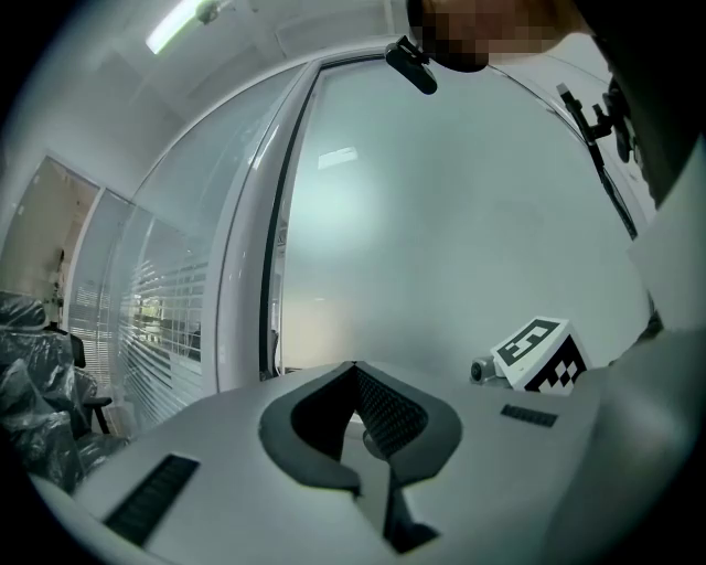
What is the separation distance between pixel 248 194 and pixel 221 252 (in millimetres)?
91

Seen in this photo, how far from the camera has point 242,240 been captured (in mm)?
185

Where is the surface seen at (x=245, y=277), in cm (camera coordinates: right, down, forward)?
(-12.5, -0.6, 17.5)

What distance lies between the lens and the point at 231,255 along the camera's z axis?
0.599 feet

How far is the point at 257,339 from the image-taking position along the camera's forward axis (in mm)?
178

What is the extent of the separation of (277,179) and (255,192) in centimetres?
5.6

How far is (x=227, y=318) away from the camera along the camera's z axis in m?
0.165

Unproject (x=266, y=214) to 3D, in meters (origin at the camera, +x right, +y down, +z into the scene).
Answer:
(-0.123, -0.096, 0.212)

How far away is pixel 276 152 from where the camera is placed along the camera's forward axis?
0.235m

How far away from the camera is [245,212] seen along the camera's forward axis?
19.5 centimetres

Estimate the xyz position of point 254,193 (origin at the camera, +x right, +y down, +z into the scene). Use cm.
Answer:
(-14.1, -12.7, 20.2)

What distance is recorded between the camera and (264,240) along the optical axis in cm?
20.7

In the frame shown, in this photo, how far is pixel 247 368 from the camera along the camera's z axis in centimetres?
15.8

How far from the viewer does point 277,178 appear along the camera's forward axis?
235 millimetres
